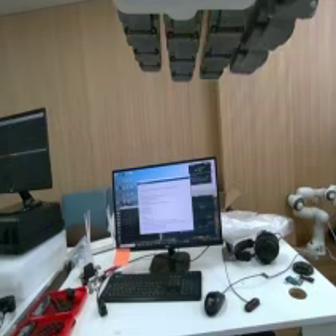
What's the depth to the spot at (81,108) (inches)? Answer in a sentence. The spot at (81,108) lies at roughly 108.9 in from the camera.
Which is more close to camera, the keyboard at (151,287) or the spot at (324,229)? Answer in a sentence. In this photo, of the keyboard at (151,287) and the spot at (324,229), the one closer to the camera is the keyboard at (151,287).
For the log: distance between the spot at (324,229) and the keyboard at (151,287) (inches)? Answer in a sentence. From the spot at (324,229) to the keyboard at (151,287) it is 94.0 in.
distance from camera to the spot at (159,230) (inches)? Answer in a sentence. From the viewpoint of this photo, the spot at (159,230) is 43.5 in away.
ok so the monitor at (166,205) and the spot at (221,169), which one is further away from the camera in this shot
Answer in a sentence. Of the monitor at (166,205) and the spot at (221,169), the more remote from the camera is the spot at (221,169).
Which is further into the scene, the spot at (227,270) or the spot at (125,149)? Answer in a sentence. Of the spot at (227,270) and the spot at (125,149), the one farther from the camera is the spot at (125,149).
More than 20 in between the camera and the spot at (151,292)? Yes.
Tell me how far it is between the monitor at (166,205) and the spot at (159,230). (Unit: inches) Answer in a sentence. Measured in 3D, the distance from the monitor at (166,205) to the spot at (159,230) is 4.2 in.
